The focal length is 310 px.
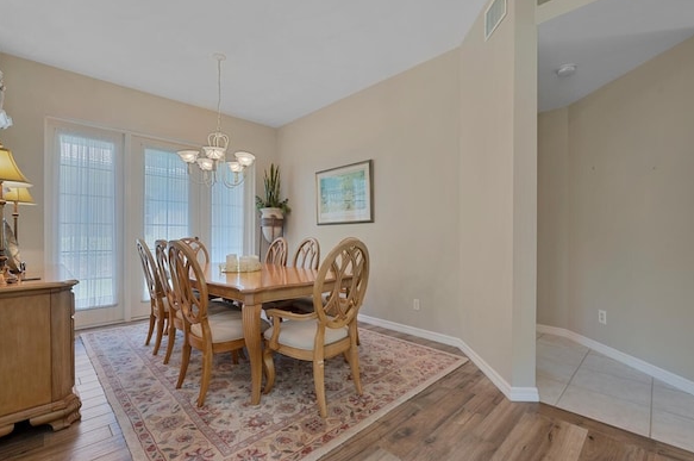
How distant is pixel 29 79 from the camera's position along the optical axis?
316 cm

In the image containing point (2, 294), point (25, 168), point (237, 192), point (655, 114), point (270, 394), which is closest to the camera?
point (2, 294)

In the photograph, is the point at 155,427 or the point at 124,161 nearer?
the point at 155,427

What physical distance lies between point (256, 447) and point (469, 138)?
2.77 meters

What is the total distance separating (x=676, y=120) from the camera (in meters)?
2.35

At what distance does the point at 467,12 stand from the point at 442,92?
69 centimetres

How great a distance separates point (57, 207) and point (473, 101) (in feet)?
14.4

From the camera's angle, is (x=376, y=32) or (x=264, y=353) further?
(x=376, y=32)

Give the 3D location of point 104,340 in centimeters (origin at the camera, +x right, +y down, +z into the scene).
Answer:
(-243, 110, 303)

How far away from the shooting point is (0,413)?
4.91 ft

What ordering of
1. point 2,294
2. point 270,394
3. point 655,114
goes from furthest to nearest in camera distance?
point 655,114, point 270,394, point 2,294

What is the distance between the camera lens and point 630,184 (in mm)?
2702

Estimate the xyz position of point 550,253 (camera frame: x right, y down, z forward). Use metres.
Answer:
(2.19, 0.25, 3.41)

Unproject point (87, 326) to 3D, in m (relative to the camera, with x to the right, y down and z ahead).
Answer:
(-2.95, 1.10, 3.45)

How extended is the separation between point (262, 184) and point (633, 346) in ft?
15.7

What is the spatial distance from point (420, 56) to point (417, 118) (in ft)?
1.96

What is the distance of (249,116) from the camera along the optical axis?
15.5 feet

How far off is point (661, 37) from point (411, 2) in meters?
1.75

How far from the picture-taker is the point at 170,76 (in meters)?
3.51

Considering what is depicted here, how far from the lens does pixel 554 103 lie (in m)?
3.23

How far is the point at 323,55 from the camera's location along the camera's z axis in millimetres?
3190

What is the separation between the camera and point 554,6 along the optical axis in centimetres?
205

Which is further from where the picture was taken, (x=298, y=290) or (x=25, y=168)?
(x=25, y=168)
